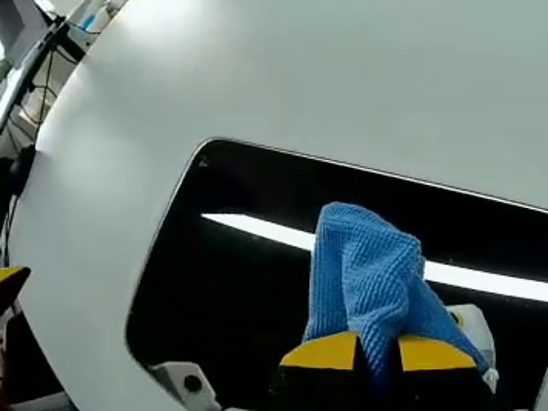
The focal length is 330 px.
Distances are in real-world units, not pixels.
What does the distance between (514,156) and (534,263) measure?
0.187 ft

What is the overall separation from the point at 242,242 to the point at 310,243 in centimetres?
4.0

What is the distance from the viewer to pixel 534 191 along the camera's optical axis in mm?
114

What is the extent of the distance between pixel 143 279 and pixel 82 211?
0.481ft

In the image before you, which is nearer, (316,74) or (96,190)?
(316,74)

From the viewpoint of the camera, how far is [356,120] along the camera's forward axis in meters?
0.176

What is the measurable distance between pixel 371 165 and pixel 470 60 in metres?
0.094

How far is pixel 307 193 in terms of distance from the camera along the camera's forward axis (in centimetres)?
16.7

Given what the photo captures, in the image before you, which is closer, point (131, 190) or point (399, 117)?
point (399, 117)

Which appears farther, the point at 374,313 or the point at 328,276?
the point at 328,276

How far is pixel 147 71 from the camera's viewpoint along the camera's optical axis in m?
0.342

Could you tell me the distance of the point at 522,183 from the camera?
11.8 centimetres

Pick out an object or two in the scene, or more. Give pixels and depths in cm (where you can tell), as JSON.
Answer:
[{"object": "mirror", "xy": [250, 262]}, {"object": "cloth", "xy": [370, 291], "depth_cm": 10.2}]

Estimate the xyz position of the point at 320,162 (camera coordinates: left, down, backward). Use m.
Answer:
(-0.025, -0.023, -0.170)

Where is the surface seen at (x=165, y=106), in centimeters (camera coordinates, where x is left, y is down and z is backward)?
(10.5, -8.8, -28.2)

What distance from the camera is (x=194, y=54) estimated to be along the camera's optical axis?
0.300 metres

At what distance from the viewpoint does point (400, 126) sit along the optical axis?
161mm

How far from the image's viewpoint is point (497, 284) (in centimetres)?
10.6
